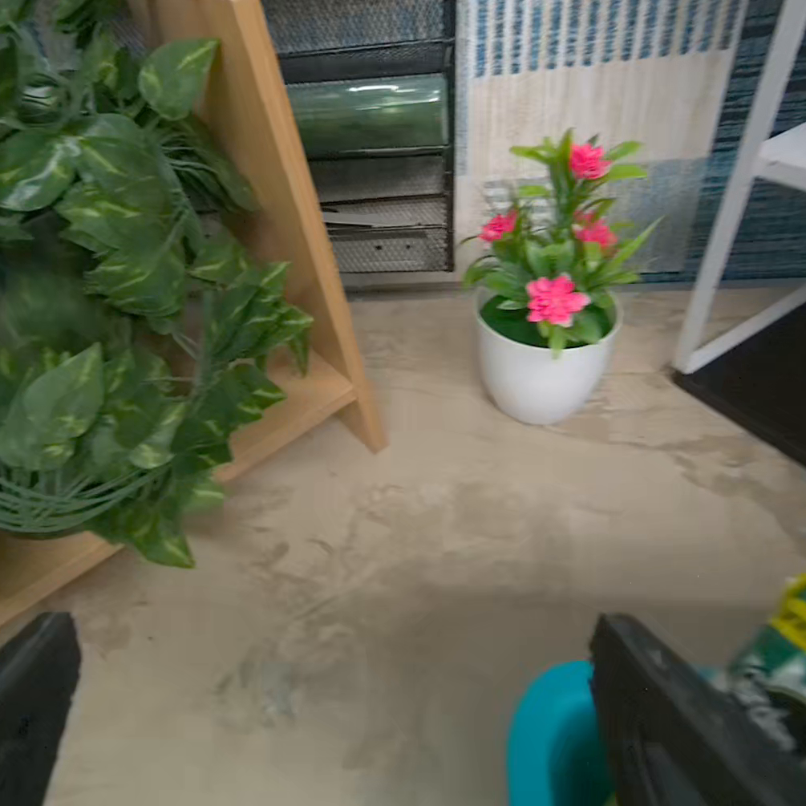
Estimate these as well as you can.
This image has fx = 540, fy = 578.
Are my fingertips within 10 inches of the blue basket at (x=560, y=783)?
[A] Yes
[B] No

A

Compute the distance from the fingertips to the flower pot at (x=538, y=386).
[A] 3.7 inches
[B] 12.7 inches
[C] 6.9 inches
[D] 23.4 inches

B

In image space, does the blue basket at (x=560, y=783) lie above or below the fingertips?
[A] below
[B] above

A

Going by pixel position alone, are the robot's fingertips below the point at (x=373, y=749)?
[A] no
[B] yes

A

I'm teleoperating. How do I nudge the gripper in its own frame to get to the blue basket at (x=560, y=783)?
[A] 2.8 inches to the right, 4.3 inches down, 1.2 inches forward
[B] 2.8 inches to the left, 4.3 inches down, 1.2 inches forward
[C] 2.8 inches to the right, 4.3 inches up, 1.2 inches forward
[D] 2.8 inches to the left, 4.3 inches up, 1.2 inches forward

A

